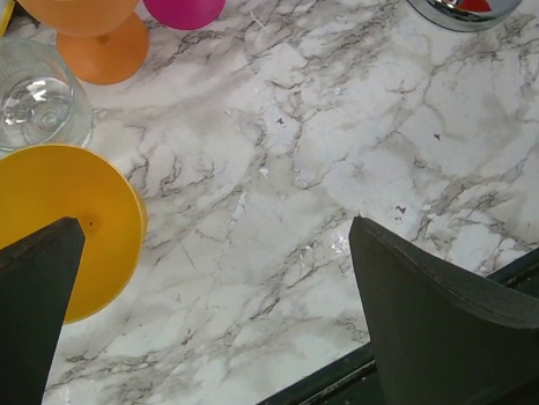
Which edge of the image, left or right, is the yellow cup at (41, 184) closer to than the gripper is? left
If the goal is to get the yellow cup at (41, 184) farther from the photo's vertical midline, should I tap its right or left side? right
